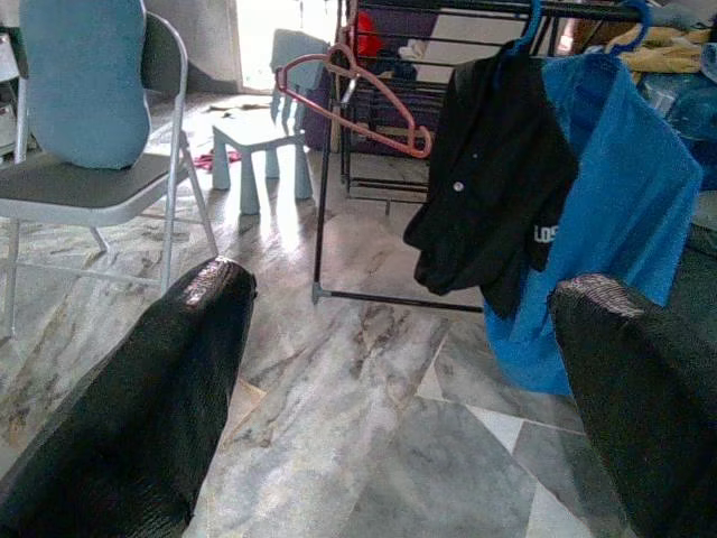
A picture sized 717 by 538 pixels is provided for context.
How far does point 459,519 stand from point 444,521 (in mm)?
31

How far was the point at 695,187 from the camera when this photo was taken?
61.9 cm

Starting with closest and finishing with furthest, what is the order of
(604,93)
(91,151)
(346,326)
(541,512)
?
(604,93) → (541,512) → (91,151) → (346,326)

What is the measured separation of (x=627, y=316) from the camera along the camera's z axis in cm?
7.8

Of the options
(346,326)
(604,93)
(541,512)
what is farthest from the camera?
(346,326)

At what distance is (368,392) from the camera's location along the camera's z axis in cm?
106.3

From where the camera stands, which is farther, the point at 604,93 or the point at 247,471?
the point at 247,471

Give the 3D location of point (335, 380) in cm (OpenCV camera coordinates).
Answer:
(-5.4, 27.3, 109.0)

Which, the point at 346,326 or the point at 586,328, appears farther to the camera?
the point at 346,326

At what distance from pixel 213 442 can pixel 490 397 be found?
1088 millimetres

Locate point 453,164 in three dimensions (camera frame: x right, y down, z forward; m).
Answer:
(0.145, -0.155, 0.696)

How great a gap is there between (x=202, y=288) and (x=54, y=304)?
55.87 inches

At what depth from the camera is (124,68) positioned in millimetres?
997

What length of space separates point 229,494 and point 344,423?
0.268 m

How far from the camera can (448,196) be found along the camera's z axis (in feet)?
2.356

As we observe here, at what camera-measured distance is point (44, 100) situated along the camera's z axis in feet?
3.336

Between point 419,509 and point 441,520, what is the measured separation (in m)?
0.044

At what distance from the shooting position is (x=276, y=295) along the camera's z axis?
53.03 inches

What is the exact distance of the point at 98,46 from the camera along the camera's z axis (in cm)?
98.2

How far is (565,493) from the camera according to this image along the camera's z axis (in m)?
0.900

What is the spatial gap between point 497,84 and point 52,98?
0.959m

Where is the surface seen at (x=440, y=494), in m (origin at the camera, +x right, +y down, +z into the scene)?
(0.159, 0.439, 0.876)

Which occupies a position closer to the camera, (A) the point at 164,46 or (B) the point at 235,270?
(B) the point at 235,270
